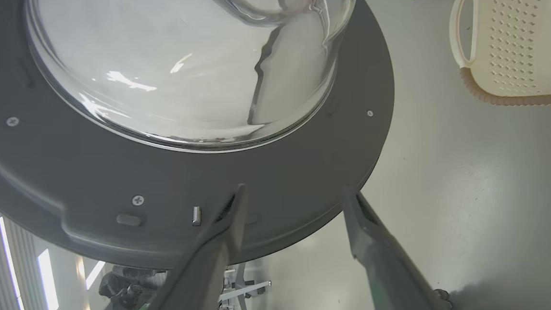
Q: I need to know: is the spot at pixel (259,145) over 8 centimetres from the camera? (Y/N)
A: Y.
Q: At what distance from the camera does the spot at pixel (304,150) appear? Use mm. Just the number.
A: 209
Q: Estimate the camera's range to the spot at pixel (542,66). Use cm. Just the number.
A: 28.8
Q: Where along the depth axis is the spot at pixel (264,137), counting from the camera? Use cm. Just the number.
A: 20.5
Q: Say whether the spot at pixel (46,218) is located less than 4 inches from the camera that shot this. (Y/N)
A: N.
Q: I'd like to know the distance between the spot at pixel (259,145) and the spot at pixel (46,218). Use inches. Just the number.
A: 5.9
